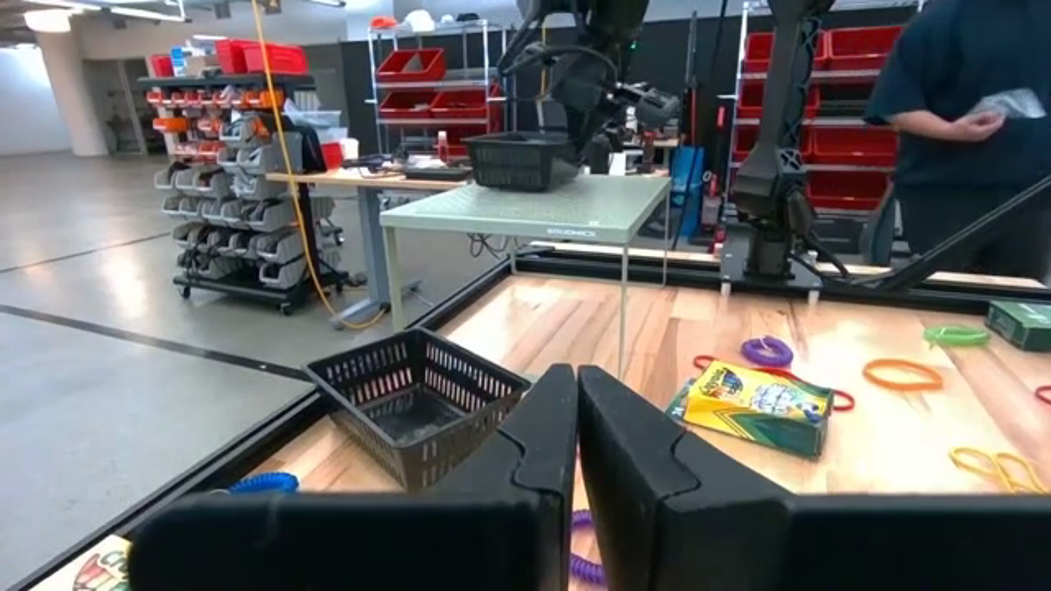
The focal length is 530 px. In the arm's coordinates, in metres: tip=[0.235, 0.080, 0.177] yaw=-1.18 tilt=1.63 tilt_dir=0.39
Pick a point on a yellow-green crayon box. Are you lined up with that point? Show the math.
Yellow-green crayon box: at (752, 404)
Where the gripper would land if lowered straight down: below the image
Error right in the image ≈ 0.155 m
Error up in the image ≈ 0.273 m
Image right, in the arm's axes = (cos(yaw), sin(yaw)) = (cos(-1.18), sin(-1.18)) = (0.381, -0.925)
Image up, in the arm's axes = (-sin(yaw), cos(yaw)) = (0.925, 0.381)
Move = error right × image right + error up × image up = 0.155 × (0.381, -0.925) + 0.273 × (0.925, 0.381) = (0.312, -0.039) m
Target = tip + move = (0.235, 0.080) + (0.312, -0.039) = (0.547, 0.041) m
Length of the move = √(0.312² + (-0.039)²) = 0.314 m
Lined up (within 0.02 m)? 0.314 ≥ 0.02, so no
